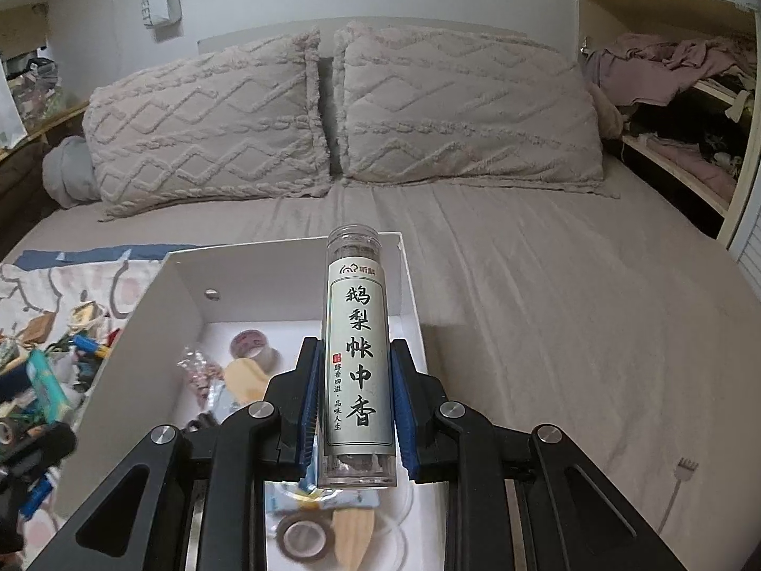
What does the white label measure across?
2.0 cm.
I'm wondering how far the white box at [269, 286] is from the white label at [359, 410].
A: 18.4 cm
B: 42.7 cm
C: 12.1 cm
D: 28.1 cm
D
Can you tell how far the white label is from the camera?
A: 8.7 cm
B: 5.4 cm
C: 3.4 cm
A
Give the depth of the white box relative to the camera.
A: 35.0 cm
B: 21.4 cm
A
